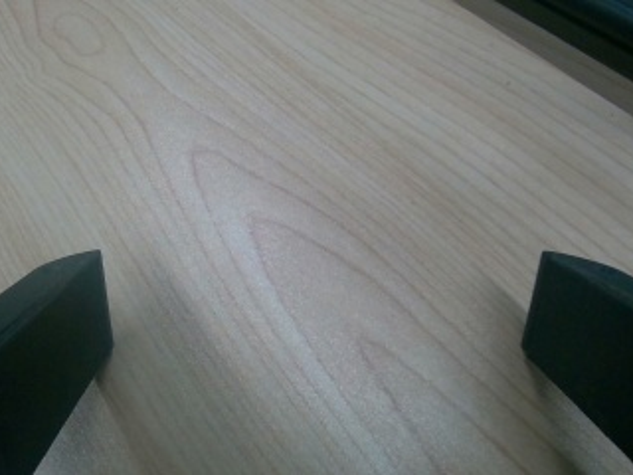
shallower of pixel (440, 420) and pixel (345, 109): Pixel (440, 420)
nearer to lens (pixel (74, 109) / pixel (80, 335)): Pixel (80, 335)
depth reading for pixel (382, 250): 0.12 m
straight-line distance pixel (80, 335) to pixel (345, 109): 0.10 m
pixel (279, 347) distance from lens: 0.11 m
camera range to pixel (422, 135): 0.14 m
